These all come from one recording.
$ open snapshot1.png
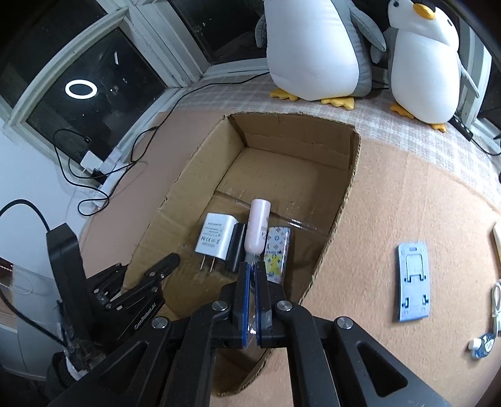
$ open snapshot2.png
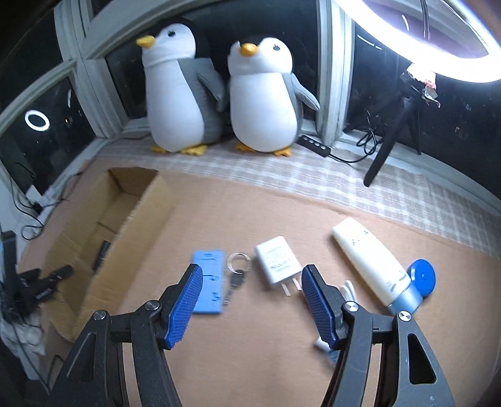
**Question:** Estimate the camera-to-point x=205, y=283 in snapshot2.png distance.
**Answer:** 20.7 centimetres

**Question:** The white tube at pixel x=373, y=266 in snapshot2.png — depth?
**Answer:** 17.6 centimetres

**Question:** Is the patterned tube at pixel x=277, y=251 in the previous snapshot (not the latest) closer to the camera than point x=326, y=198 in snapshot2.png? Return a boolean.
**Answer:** true

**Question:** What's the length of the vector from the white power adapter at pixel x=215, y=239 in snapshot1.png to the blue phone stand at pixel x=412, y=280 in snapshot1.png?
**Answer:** 20.9 centimetres

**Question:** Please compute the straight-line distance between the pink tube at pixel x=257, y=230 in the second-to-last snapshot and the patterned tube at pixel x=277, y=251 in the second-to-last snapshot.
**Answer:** 2.8 centimetres

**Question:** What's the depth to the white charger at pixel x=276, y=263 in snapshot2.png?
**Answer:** 19.6 centimetres

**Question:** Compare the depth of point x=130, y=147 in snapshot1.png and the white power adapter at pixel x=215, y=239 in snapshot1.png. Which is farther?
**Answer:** point x=130, y=147 in snapshot1.png

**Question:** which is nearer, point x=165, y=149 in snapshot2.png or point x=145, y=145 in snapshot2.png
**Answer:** point x=165, y=149 in snapshot2.png

